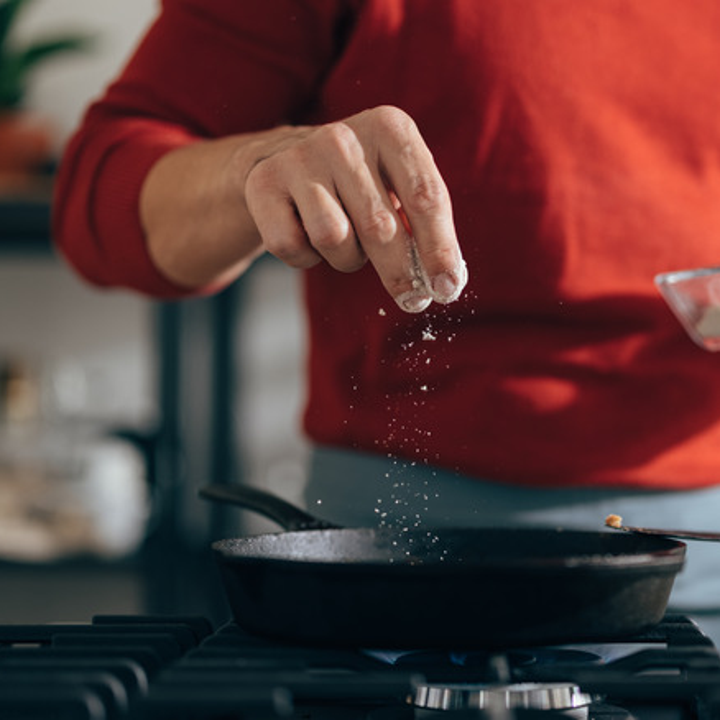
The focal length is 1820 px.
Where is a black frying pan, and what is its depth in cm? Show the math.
Position in the image: (438, 581)
Endpoints: (221, 567), (671, 590)
Size in pixels = sqrt((671 - 221)^2 + (590 - 567)^2) = 451 px
Real size ≈ 22.8 cm
Distance from the camera = focal length * real size / size in pixels = 1820 * 22.8 / 451 = 92.0 cm
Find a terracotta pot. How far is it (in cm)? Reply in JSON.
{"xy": [4, 143], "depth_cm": 255.6}
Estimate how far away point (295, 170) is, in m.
0.982
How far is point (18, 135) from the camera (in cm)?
256.6
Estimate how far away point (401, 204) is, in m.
0.971
